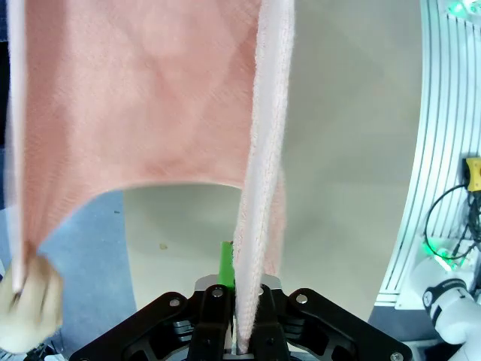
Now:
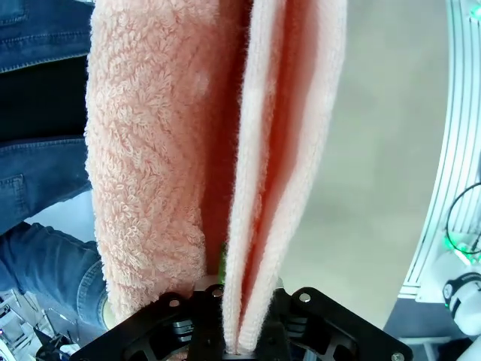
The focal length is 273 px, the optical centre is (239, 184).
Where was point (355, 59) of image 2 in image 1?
[320, 59]
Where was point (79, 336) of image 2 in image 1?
[63, 346]
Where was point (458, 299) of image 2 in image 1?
[438, 307]
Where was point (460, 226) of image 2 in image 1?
[439, 231]
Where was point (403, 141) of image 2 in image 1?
[373, 143]
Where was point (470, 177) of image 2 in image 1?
[449, 180]
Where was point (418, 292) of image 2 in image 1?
[398, 300]
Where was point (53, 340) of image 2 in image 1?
[38, 350]
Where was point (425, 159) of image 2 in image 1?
[398, 162]
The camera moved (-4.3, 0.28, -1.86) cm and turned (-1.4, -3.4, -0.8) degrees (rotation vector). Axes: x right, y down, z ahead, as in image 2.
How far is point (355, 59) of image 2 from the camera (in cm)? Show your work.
In image 1: (320, 59)
Lens distortion: too large to triangulate
Depth by eye ≈ 43.7 cm
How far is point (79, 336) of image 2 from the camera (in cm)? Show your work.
In image 1: (63, 346)
Lens distortion: too large to triangulate
Depth by eye ≈ 246.2 cm
